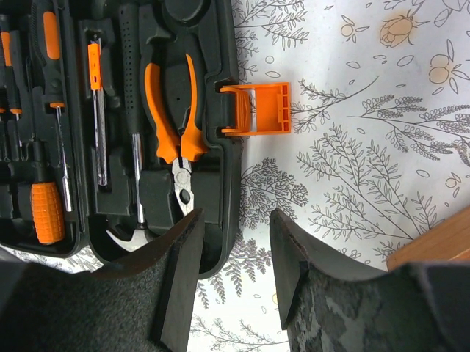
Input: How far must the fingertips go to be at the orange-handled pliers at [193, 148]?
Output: Distance from the fingertips to the orange-handled pliers at [193, 148]: 83 mm.
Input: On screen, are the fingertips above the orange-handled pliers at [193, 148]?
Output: No.
